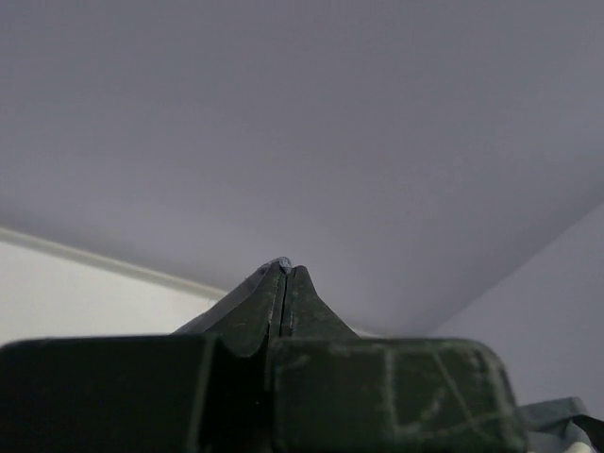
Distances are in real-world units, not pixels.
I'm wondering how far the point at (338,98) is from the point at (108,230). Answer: 44.1 centimetres.
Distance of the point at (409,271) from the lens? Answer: 82.4 centimetres.
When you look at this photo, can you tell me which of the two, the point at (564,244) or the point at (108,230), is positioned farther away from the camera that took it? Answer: The point at (564,244).
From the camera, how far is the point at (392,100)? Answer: 55.0 centimetres.
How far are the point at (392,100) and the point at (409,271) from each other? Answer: 40.8 centimetres.
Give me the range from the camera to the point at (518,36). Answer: 50.8 centimetres.
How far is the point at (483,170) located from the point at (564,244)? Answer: 32.2 centimetres.
